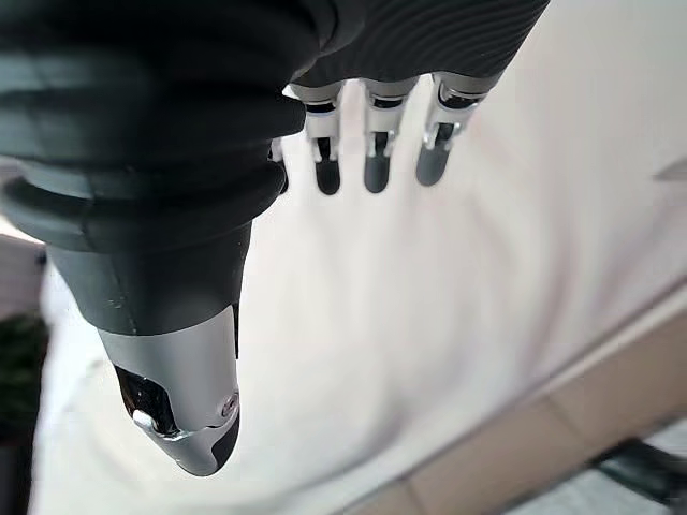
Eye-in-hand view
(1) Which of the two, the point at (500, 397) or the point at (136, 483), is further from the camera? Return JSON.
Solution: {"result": "point at (136, 483)"}
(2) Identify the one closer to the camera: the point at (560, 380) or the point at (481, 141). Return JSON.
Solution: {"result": "point at (481, 141)"}
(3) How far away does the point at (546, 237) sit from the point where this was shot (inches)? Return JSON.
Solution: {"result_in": 11.5}
